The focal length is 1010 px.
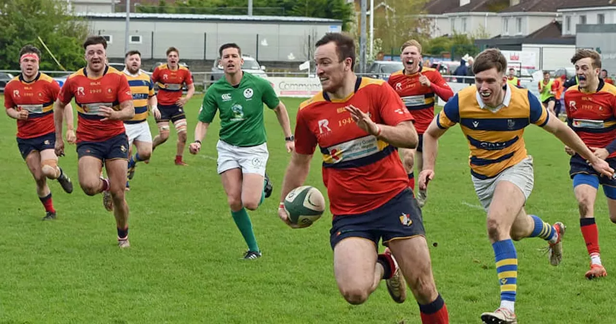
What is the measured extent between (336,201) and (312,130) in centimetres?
49

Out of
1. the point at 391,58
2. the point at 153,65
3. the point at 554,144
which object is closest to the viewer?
the point at 554,144

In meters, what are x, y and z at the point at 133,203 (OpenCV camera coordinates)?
(-2.43, 0.58, 14.07)

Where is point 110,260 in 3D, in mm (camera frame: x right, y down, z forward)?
(-1937, 967, 9914)

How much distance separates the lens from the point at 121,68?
1768 inches

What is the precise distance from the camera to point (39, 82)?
1238 centimetres

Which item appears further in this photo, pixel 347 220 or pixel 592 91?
pixel 592 91

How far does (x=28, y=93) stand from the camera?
40.5 ft

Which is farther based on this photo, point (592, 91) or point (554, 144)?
point (554, 144)

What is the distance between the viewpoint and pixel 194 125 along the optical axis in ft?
93.4

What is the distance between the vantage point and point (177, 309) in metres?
7.84

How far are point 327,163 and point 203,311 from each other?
1864mm

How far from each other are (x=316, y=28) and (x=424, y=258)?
51.7m

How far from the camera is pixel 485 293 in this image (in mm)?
8414

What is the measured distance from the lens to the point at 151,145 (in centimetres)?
1602

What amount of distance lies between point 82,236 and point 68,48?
1575 inches

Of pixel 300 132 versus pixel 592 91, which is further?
pixel 592 91

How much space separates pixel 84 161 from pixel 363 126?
5.27 metres

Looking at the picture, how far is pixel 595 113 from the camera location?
9.53 m

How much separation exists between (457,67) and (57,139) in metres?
32.0

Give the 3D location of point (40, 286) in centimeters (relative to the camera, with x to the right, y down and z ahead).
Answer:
(-230, 107, 868)

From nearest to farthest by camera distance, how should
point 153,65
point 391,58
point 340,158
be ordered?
1. point 340,158
2. point 153,65
3. point 391,58

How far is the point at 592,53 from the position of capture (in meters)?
9.42
